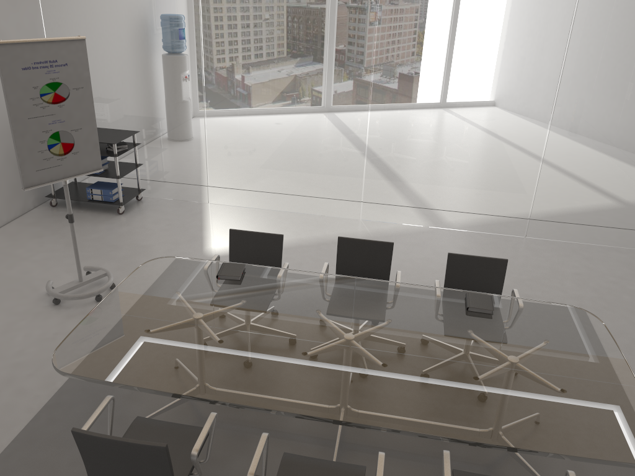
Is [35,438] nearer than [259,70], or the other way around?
[35,438]

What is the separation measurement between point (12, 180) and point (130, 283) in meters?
3.39

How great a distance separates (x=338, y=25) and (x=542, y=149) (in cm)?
250

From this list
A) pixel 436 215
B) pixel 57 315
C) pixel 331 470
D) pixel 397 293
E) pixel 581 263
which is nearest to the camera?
pixel 331 470

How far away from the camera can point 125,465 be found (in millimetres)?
2357

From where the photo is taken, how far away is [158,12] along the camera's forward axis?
19.4ft

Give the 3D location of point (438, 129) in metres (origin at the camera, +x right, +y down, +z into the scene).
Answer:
(1.30, -1.16, 5.92)

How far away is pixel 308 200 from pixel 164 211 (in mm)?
1707

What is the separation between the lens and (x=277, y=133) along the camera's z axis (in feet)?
20.5

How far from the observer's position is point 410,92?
5809 mm

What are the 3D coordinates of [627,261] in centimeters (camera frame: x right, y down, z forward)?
(326, 25, 580)

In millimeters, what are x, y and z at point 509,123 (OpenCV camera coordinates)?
(2010, -1205, 5760)

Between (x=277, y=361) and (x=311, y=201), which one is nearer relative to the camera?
(x=277, y=361)

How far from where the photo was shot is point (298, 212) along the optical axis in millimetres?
6614

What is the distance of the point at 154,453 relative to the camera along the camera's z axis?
227 cm

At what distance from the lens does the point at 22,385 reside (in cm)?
370

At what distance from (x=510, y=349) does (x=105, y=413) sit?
2504 millimetres

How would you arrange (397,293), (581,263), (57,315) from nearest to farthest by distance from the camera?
(397,293) → (57,315) → (581,263)

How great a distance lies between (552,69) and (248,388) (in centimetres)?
456

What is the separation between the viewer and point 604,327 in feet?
10.9

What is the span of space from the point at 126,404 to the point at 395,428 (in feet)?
6.34

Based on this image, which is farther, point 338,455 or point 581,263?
point 581,263

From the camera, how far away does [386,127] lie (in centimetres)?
601
